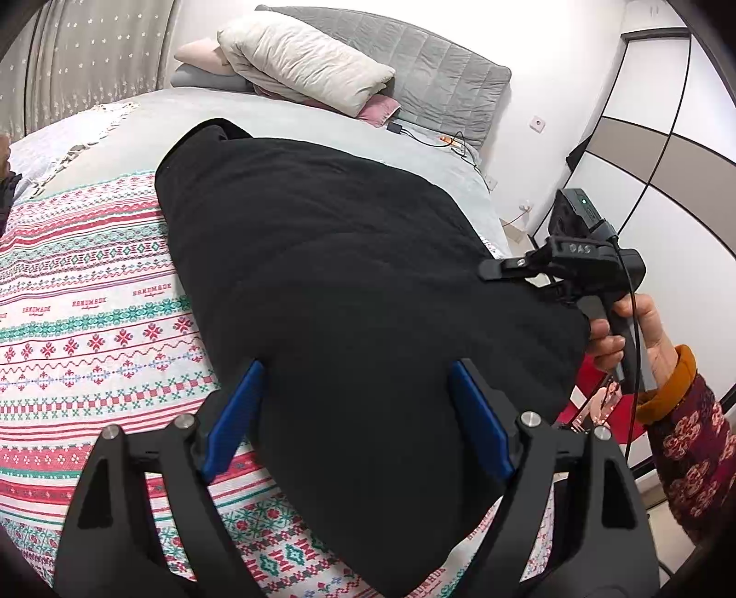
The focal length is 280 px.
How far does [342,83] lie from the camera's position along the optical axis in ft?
3.372

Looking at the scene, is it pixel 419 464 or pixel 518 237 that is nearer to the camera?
pixel 419 464

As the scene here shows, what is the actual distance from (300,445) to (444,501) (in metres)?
0.065

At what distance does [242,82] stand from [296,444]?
1605 mm

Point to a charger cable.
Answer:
(421, 141)

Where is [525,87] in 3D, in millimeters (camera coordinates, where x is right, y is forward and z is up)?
(1249, 1426, 1598)

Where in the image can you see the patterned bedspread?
(92, 322)

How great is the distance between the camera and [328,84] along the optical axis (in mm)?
1023

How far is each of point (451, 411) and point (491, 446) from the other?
0.115 feet

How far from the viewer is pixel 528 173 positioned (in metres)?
1.910

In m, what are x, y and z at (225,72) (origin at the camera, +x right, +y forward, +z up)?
(-0.706, 0.986, 1.160)

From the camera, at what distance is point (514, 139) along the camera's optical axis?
5.747 feet

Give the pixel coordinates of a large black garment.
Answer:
[349,294]

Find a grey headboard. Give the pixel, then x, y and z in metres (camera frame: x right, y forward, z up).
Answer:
(437, 77), at (0.478, 1.332, 1.373)

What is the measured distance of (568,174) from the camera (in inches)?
71.50

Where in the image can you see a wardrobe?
(666,175)

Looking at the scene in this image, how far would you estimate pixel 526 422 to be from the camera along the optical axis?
0.234 feet

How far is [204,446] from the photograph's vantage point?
2.49 inches

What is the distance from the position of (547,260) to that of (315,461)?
0.180m

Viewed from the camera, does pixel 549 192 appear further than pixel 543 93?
Yes

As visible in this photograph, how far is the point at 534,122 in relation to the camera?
5.290ft
